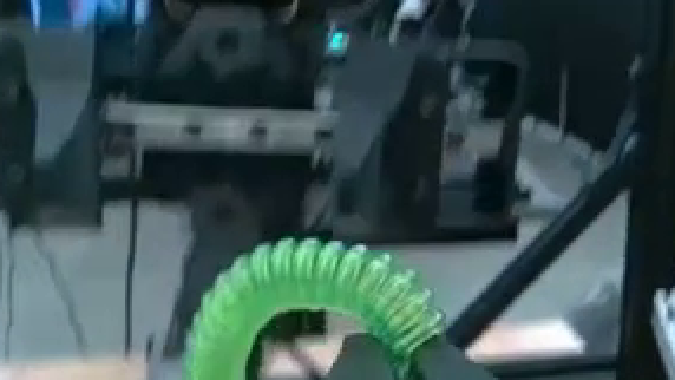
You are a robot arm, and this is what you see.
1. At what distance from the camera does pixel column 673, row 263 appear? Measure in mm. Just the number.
618
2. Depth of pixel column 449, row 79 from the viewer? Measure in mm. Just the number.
232
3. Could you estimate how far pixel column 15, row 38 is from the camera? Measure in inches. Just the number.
8.6
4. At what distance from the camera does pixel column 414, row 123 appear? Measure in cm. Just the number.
22.4
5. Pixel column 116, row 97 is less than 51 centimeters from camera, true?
Yes.
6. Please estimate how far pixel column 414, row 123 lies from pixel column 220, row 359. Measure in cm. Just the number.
11.7
